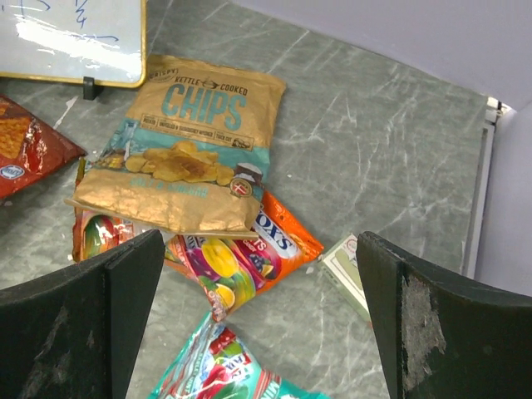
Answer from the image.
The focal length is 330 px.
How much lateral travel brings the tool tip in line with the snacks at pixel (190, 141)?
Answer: left by 10.7 centimetres
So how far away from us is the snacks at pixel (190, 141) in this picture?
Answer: ~43.8 centimetres
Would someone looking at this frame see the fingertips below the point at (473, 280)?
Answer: no
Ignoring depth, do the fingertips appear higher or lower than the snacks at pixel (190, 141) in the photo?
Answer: lower
